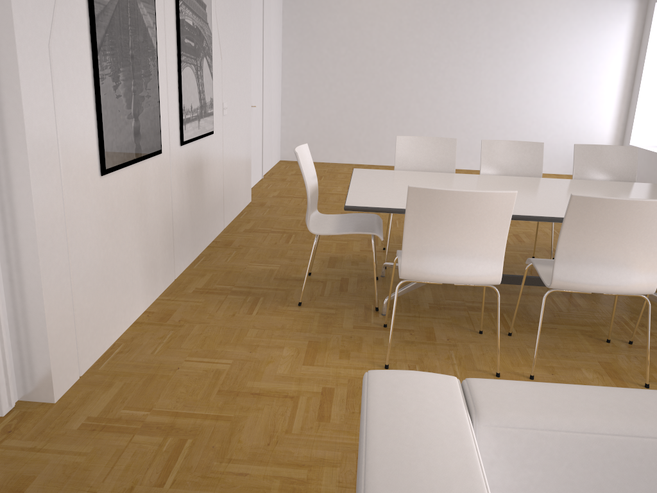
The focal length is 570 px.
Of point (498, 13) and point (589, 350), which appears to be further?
point (498, 13)

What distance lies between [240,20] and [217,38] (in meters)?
0.83

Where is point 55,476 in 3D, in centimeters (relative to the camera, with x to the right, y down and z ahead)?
(-95, 85, 199)

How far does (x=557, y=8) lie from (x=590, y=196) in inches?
267

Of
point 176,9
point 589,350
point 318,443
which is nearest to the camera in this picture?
point 318,443

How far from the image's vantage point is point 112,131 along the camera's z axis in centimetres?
276

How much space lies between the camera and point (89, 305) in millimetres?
2665

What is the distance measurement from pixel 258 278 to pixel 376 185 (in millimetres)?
1065

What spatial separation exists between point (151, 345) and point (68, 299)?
59 cm

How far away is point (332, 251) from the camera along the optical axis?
15.0ft

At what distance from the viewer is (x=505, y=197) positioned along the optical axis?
97.4 inches

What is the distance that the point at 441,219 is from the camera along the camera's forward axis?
2.55 m

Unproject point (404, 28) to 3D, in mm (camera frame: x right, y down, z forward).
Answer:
(1115, -3018, 8339)

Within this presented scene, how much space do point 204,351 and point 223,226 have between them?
2.28 m

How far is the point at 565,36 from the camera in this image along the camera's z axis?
26.9 ft

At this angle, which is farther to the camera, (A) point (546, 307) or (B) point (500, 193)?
(A) point (546, 307)

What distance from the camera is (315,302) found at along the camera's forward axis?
357 centimetres

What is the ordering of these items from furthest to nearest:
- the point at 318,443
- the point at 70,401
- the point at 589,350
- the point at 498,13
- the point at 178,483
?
the point at 498,13, the point at 589,350, the point at 70,401, the point at 318,443, the point at 178,483

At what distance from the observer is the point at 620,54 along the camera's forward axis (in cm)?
820

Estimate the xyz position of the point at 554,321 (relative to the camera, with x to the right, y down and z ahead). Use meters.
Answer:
(1.36, 0.52, 3.41)

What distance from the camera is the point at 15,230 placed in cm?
221

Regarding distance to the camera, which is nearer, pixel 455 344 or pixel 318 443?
pixel 318 443

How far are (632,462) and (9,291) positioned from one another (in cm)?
224
